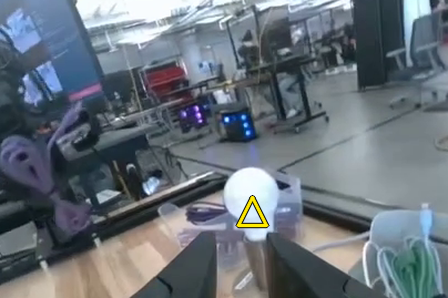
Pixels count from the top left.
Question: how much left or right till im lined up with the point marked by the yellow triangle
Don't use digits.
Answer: Right three centimetres.

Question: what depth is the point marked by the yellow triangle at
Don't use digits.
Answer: Thirty-seven centimetres.

